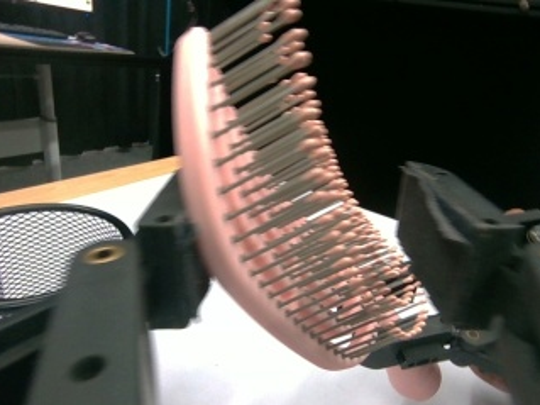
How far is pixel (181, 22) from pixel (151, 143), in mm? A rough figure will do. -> 873 mm
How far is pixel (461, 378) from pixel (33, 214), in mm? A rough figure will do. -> 306 mm
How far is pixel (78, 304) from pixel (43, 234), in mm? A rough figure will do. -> 181 mm
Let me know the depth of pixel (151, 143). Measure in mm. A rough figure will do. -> 2663 mm
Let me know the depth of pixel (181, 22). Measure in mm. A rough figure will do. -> 2141 mm
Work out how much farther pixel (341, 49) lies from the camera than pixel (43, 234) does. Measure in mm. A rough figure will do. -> 936 mm
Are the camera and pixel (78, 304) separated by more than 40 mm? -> Yes
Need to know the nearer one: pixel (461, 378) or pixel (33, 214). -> Pixel (33, 214)
